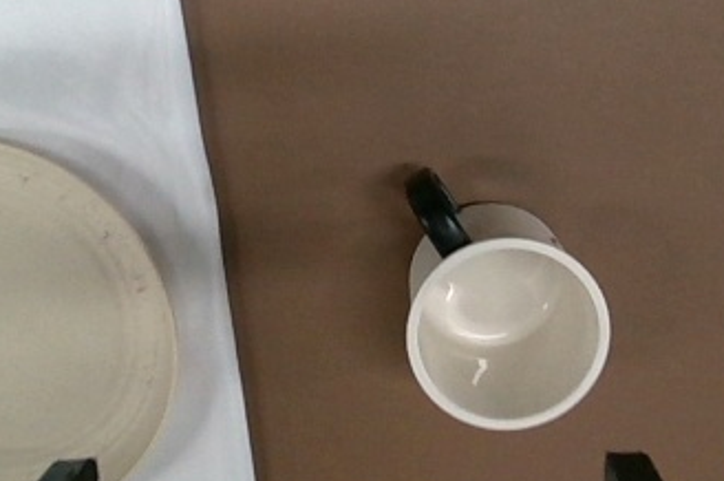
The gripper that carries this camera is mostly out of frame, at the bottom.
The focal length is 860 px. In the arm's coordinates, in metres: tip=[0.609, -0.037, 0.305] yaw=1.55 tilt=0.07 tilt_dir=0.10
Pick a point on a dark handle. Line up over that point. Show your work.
Dark handle: at (431, 199)
Where the gripper would land: (378, 164)
Error right in the picture ≈ 0.026 m
Error up in the picture ≈ -0.008 m
Picture right, in the arm's axes = (cos(yaw), sin(yaw)) = (cos(1.55), sin(1.55)) = (0.021, 1.000)
Picture up, in the arm's axes = (-sin(yaw), cos(yaw)) = (-1.000, 0.021)
Move = error right × picture right + error up × picture up = 0.026 × (0.021, 1.000) + (-0.008) × (-1.000, 0.021) = (0.009, 0.026) m
Goal = tip + move = (0.609, -0.037) + (0.009, 0.026) = (0.618, -0.011) m
Length of the move = √(0.009² + 0.026²) = 0.028 m
Lined up already (within 0.02 m)? 0.028 ≥ 0.02, so no
